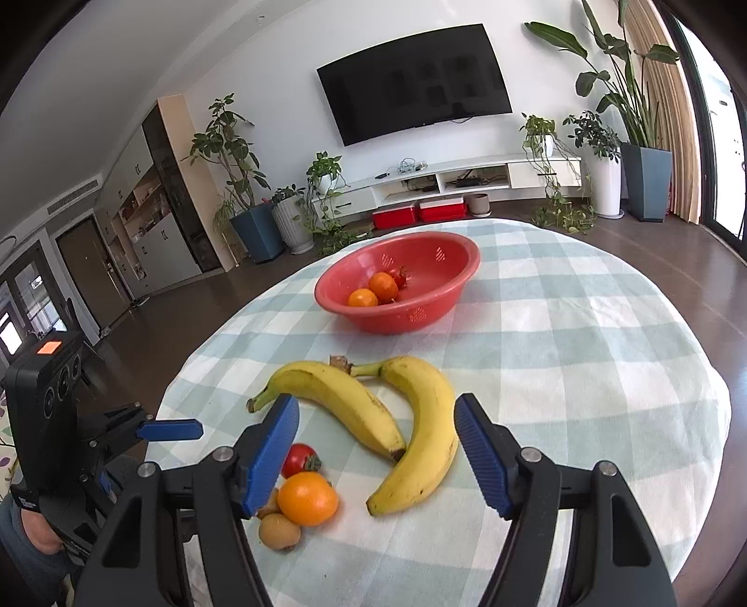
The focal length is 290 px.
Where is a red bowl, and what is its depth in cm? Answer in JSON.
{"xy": [439, 262], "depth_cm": 36.9}
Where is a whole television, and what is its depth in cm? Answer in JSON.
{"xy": [398, 93], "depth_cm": 160.3}
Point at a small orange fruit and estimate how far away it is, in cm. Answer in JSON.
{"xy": [307, 500], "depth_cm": 14.8}
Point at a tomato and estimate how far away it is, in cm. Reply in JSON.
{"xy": [302, 458], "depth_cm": 18.4}
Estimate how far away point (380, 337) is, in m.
0.310
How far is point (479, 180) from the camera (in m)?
1.798
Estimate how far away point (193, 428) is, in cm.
18.7
